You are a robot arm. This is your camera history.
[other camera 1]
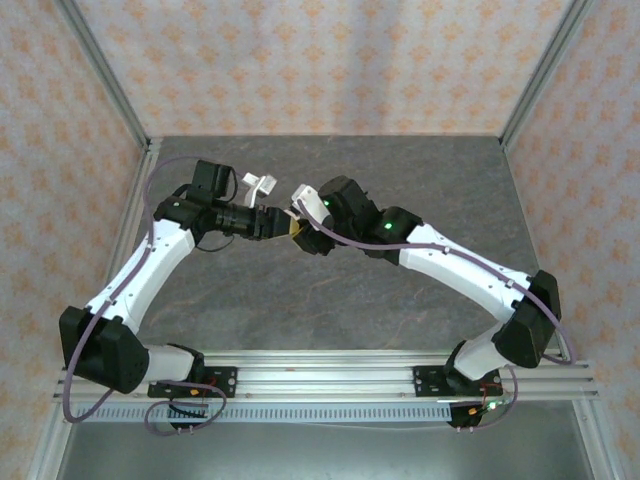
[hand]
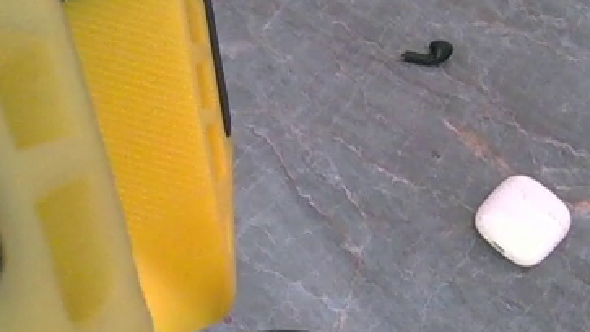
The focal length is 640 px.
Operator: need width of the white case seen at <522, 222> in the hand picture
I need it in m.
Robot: Roughly 0.045 m.
